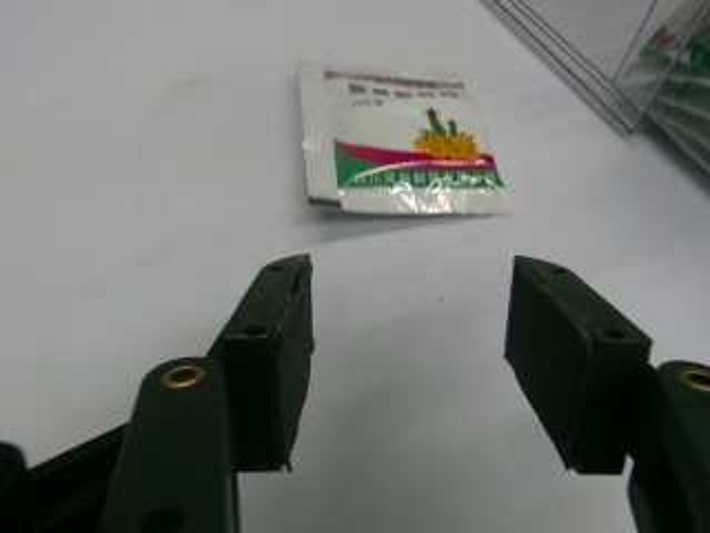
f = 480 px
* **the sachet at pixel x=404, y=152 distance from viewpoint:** 173mm
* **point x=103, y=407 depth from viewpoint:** 125mm
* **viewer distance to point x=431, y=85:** 202mm
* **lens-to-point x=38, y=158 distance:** 172mm
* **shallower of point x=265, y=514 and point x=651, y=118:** point x=265, y=514
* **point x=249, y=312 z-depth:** 79mm
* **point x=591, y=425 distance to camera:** 72mm
